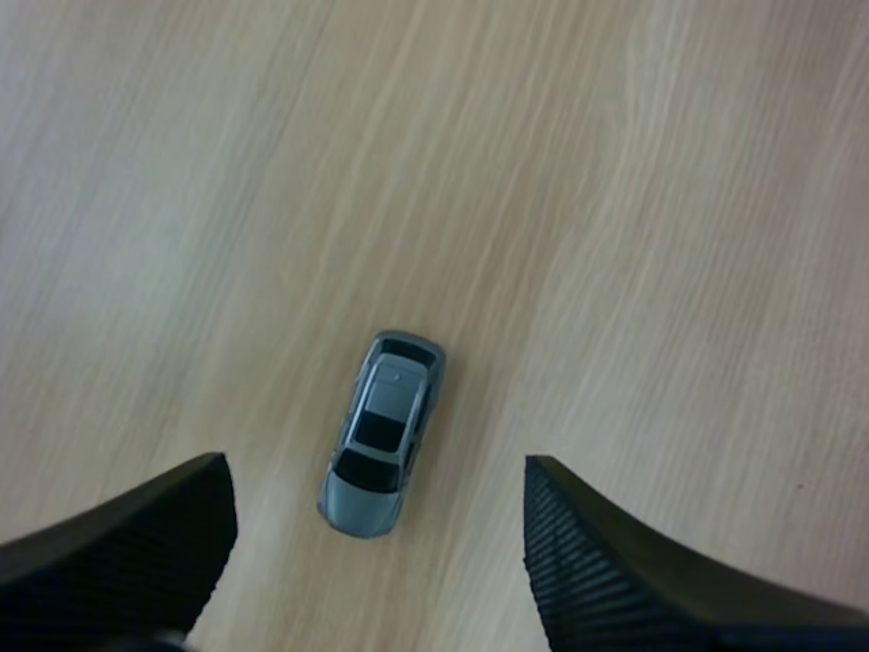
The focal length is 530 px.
What gripper opening do I need for the small grey-blue car? Round it.
=> about 1 inch
Longest visible extent of the small grey-blue car? Round it.
=> about 3 inches
the small grey-blue car or the table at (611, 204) nearer to camera
=> the small grey-blue car
